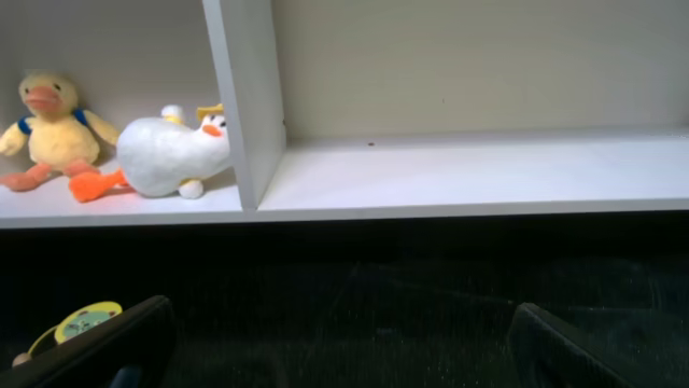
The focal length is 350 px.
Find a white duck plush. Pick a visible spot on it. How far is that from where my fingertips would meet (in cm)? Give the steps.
Where the fingertips would meet: pixel (343, 305), depth ~ 9.9 cm
White duck plush: pixel (170, 155), depth ~ 32.3 cm
Ahead = object depth - fingertip depth = 32.3 - 9.9 = 22.4 cm
Right of the fingertips ~ -15.9 cm
Down from the fingertips ~ -6.9 cm
Straight-line distance = sqrt(ahead**2 + right**2 + down**2) = sqrt(22.4**2 + (-15.9)**2 + (-6.9)**2) = 28.3 cm
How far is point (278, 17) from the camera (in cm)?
39.8
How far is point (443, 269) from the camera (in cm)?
37.5
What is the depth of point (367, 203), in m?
0.320
